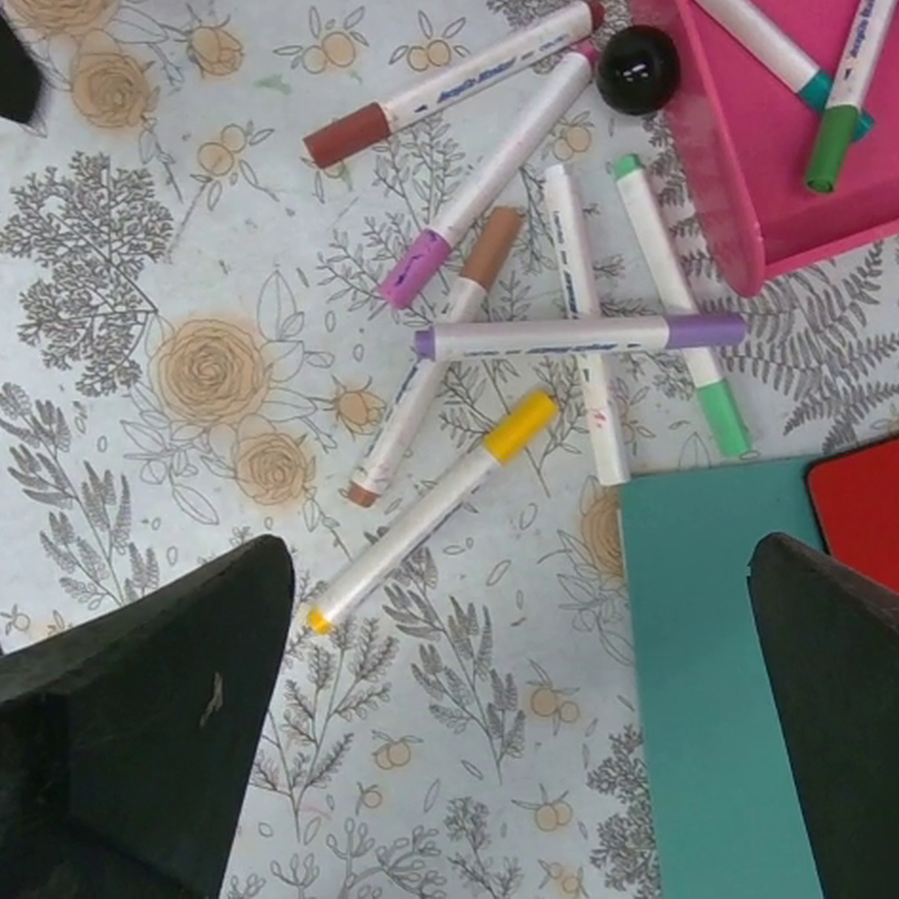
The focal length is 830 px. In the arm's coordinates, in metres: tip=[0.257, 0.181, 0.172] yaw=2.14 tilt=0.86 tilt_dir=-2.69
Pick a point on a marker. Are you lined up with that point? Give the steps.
Marker: at (531, 415)
Going straight down, the gripper lands at: (466, 490)
Offset right in the image ≈ 0.024 m
Offset up in the image ≈ 0.028 m
Image right, in the arm's axes = (cos(yaw), sin(yaw)) = (cos(2.14), sin(2.14)) = (-0.539, 0.842)
Image up, in the arm's axes = (-sin(yaw), cos(yaw)) = (-0.842, -0.539)
Move = offset right · image right + offset up · image up = 0.024 · (-0.539, 0.842) + 0.028 · (-0.842, -0.539) = (-0.037, 0.005) m
New position = tip + move = (0.257, 0.181) + (-0.037, 0.005) = (0.220, 0.186) m
Distance to move = √((-0.037)² + 0.005²) = 0.037 m
Lined up (within 0.02 m)? 0.037 ≥ 0.02, so no
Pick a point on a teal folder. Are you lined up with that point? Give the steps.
Teal folder: at (698, 514)
Going straight down, the gripper lands at: (466, 490)
Offset right in the image ≈ 0.093 m
Offset up in the image ≈ -0.011 m
Image right, in the arm's axes = (cos(yaw), sin(yaw)) = (cos(2.14), sin(2.14)) = (-0.539, 0.842)
Image up, in the arm's axes = (-sin(yaw), cos(yaw)) = (-0.842, -0.539)
Move = offset right · image right + offset up · image up = 0.093 · (-0.539, 0.842) + (-0.011) · (-0.842, -0.539) = (-0.041, 0.084) m
New position = tip + move = (0.257, 0.181) + (-0.041, 0.084) = (0.216, 0.265) m
Distance to move = √((-0.041)² + 0.084²) = 0.093 m
Lined up (within 0.02 m)? 0.093 ≥ 0.02, so no
